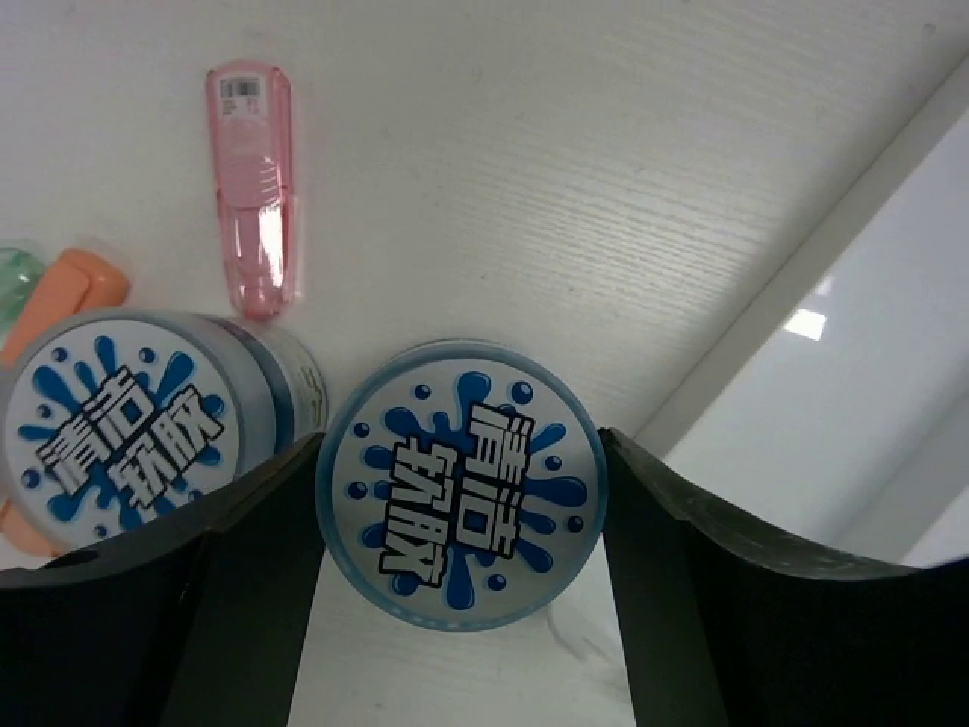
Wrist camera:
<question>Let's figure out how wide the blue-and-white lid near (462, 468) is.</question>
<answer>63 mm</answer>
